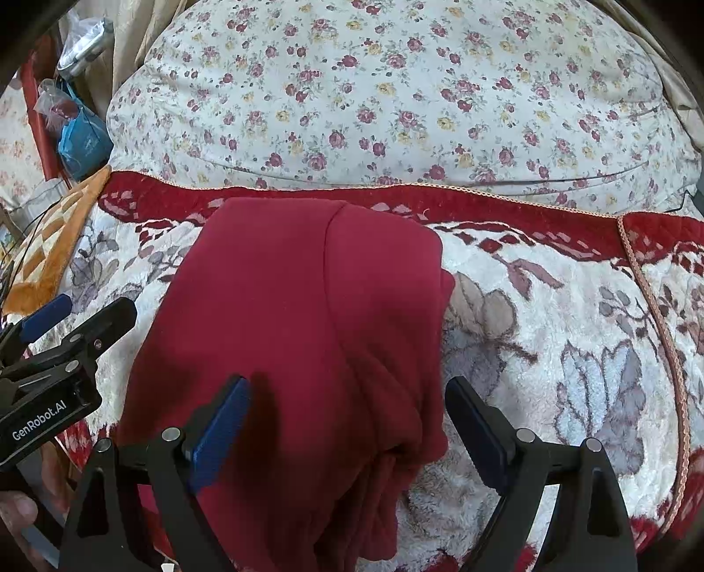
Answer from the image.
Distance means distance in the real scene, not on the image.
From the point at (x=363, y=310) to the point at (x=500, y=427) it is 0.086 m.
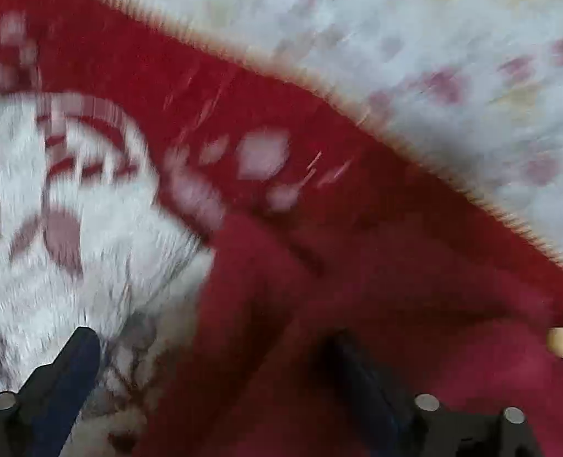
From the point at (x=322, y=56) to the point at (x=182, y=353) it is 0.202 m.
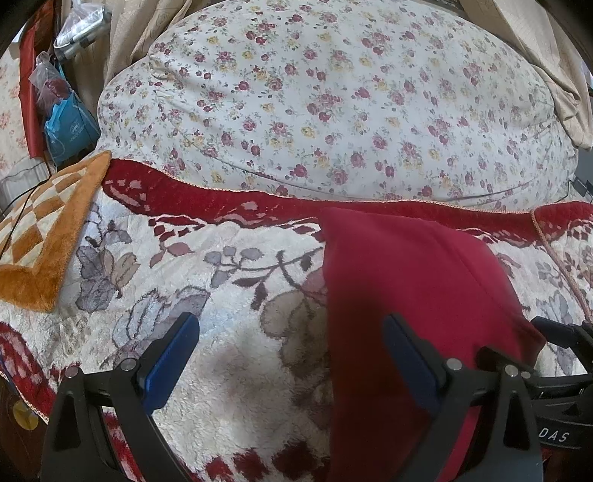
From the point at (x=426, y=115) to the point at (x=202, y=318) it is 0.541 m.
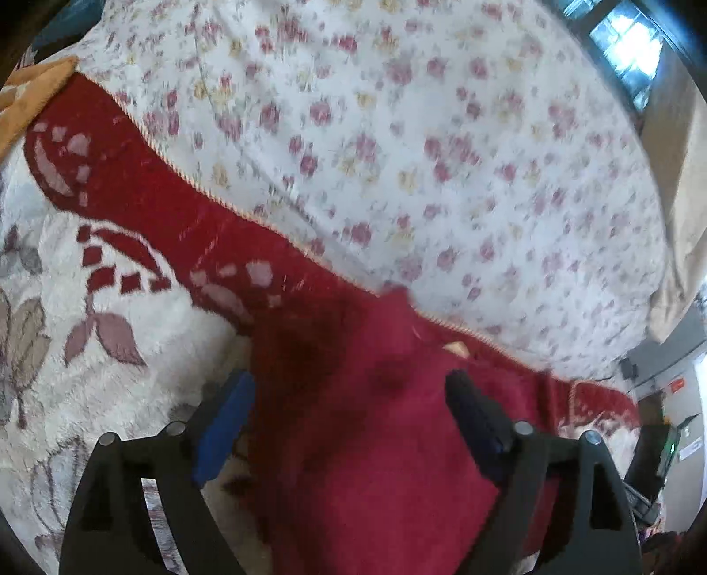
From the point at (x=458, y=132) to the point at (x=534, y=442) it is 0.321 m.
